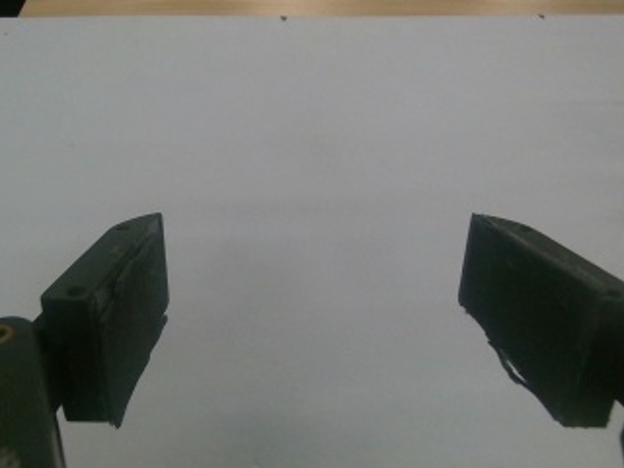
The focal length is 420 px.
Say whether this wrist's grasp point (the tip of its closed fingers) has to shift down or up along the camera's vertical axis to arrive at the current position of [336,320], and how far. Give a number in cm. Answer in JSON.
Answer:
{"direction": "down", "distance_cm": 3.1}

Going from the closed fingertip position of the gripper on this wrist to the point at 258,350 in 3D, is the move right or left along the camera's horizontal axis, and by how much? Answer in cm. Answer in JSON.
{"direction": "left", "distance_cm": 1.8}

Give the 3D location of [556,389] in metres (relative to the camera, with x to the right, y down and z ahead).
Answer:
(0.043, 0.027, 0.079)

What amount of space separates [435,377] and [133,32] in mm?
272

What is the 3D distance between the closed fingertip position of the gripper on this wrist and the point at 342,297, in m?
0.064

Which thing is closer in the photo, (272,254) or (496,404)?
(496,404)

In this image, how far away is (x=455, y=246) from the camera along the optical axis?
193mm

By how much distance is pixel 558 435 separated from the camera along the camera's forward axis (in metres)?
0.149

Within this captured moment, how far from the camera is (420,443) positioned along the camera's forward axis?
140 millimetres

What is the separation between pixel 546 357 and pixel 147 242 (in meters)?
0.079

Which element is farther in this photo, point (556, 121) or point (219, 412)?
point (556, 121)

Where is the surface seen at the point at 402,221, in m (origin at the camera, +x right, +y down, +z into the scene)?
(0.041, -0.006, 0.199)

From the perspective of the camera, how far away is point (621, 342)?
0.073 meters

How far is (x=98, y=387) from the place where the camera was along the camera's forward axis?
0.216 ft

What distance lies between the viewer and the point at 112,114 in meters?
0.219

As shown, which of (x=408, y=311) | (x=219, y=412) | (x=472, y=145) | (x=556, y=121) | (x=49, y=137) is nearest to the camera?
(x=219, y=412)

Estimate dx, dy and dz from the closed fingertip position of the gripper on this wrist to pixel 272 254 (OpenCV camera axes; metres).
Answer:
(-0.016, 0.007, 0.066)

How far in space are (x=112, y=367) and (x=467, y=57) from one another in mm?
302

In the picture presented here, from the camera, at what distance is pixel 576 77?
29.6 centimetres

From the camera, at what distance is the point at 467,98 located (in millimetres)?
267

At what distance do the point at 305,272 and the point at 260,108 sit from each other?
0.109m

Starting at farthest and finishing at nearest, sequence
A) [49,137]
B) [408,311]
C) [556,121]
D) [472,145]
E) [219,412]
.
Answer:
[556,121]
[472,145]
[49,137]
[408,311]
[219,412]

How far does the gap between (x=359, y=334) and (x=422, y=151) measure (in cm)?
11.5

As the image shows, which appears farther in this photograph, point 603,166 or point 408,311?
point 603,166

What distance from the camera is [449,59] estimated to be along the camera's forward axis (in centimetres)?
29.2

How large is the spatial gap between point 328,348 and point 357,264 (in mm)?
40

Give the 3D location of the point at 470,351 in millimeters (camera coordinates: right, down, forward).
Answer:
(58, 44, 163)
